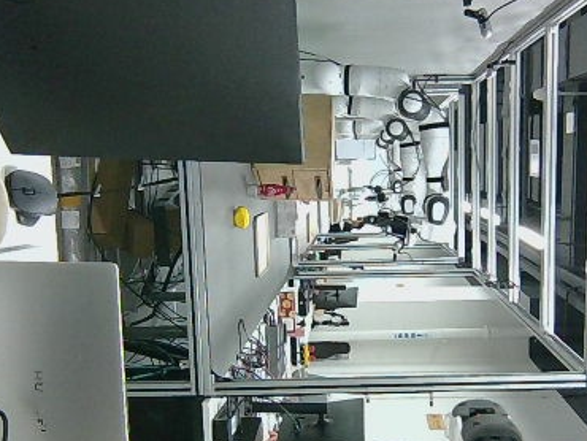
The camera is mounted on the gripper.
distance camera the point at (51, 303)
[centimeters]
81.2 cm, roughly.
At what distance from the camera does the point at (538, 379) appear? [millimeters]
The camera is 1635 mm from the point at (538, 379).
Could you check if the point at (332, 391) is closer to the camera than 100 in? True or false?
true
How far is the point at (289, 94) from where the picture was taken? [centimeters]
About 76.8 cm.
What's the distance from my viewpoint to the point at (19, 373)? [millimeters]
The camera is 839 mm from the point at (19, 373).
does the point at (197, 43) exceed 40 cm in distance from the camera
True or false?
true
